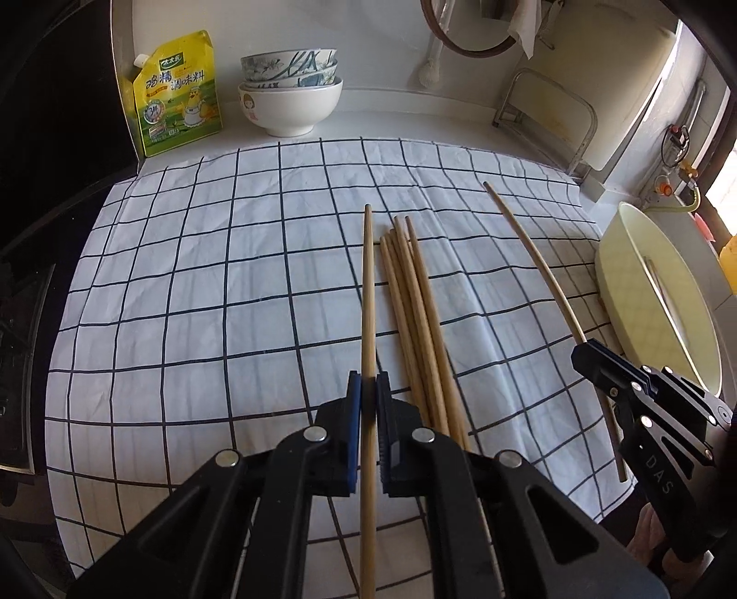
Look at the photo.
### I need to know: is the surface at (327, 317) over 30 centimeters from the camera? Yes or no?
no

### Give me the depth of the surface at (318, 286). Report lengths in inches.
7.6 inches

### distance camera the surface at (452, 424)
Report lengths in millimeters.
147 millimeters

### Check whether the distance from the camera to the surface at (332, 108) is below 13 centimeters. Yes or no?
no

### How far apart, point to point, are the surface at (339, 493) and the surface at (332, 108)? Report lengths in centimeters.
38.3 centimeters

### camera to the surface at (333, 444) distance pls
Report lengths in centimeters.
7.6 centimeters

